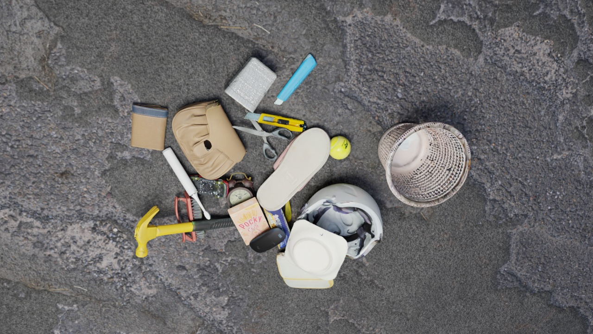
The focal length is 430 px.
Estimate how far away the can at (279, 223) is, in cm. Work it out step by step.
Edges: (273, 210), (284, 248)
Physical size ~ 11.4 cm
Size in the image = sqrt((284 - 273)**2 + (248 - 210)**2) = 40 px
Distance from the camera = focal length * physical size / size in the image = 430 * 11.4 / 40 = 122.5 cm
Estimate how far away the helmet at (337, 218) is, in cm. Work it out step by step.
Edges: (315, 193), (380, 241)
Physical size ~ 22.9 cm
Size in the image = sqrt((380 - 315)**2 + (241 - 193)**2) = 81 px
Distance from the camera = focal length * physical size / size in the image = 430 * 22.9 / 81 = 121.6 cm
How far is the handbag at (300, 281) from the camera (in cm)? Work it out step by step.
Edges: (276, 255), (332, 286)
Physical size ~ 18.6 cm
Size in the image = sqrt((332 - 276)**2 + (286 - 255)**2) = 64 px
Distance from the camera = focal length * physical size / size in the image = 430 * 18.6 / 64 = 125.0 cm
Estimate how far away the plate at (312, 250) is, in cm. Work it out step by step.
Edges: (288, 238), (342, 263)
Physical size ~ 16.2 cm
Size in the image = sqrt((342 - 288)**2 + (263 - 238)**2) = 60 px
Distance from the camera = focal length * physical size / size in the image = 430 * 16.2 / 60 = 116.1 cm
